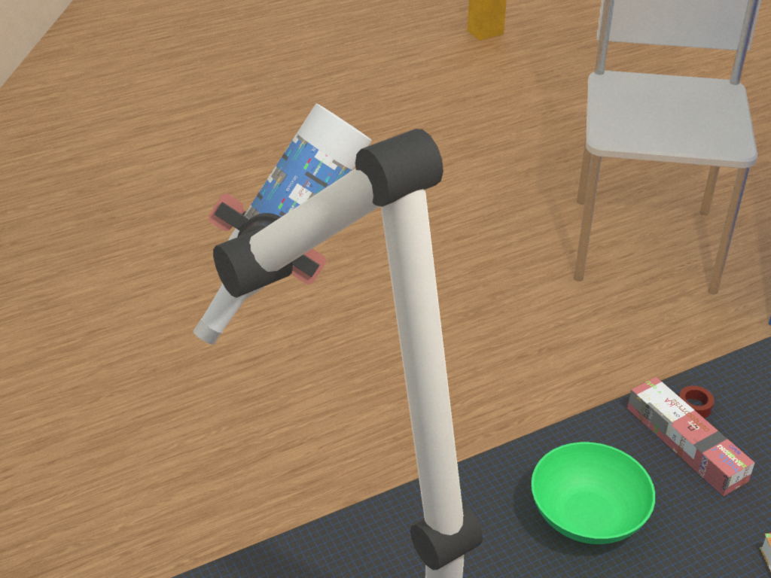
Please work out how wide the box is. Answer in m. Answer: 0.06 metres
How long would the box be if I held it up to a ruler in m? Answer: 0.19 metres
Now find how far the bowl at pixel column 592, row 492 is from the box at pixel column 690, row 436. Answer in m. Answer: 0.16 metres
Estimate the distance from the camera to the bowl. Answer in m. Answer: 1.44 metres
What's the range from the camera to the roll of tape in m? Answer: 1.57 metres
